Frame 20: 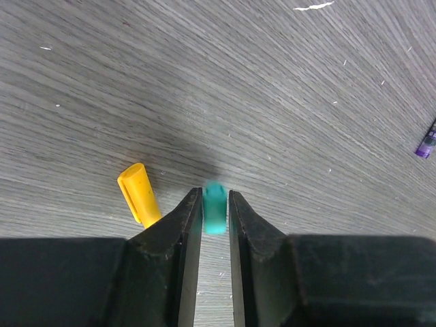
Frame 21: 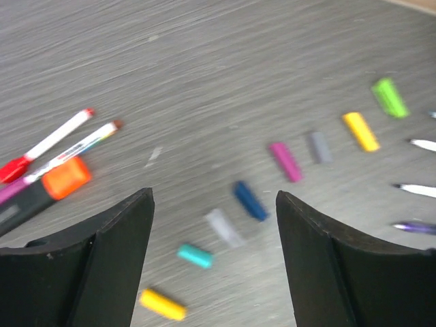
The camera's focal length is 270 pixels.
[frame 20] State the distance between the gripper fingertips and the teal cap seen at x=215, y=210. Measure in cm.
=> 1.1 cm
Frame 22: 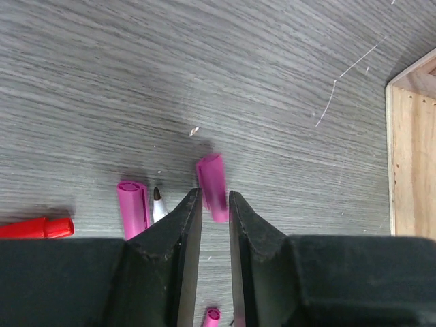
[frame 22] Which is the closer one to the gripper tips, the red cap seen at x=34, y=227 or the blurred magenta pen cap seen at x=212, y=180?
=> the blurred magenta pen cap
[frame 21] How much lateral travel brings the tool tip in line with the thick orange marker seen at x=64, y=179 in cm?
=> 13.5 cm left
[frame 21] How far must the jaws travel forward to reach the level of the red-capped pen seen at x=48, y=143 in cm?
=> 9.2 cm
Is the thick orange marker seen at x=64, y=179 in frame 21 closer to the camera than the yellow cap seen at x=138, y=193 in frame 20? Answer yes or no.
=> no
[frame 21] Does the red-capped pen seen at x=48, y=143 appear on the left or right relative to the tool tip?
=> left
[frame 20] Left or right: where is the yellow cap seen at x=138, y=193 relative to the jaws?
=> left
